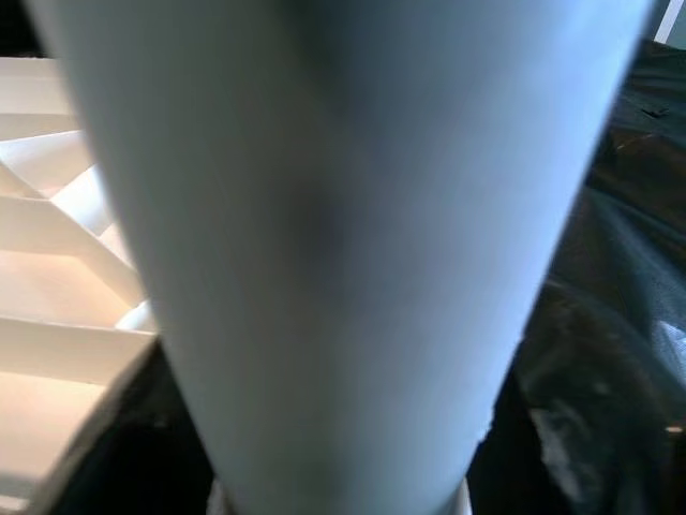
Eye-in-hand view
If I'm looking through this camera, how far away is the leg at [321, 259]?
=> 4.8 cm
If I'm looking through this camera, how far away is the spot at pixel [371, 63]?
=> 3.7 cm
If I'm looking through this camera, how far away is the spot at pixel [160, 62]?
=> 4.0 cm
If I'm looking through this camera, how far away is the spot at pixel [477, 99]?
=> 4.0 cm
If I'm looking through this camera, how far away is the spot at pixel [537, 76]?
=> 4.0 cm
